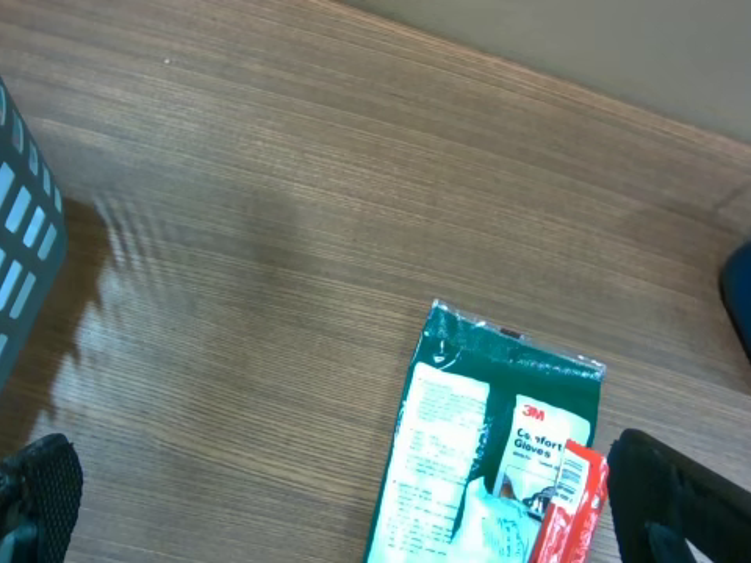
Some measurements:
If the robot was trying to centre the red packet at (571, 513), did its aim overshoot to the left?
yes

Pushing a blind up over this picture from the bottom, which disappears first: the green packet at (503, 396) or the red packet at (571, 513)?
the red packet

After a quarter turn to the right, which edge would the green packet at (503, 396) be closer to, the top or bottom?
bottom

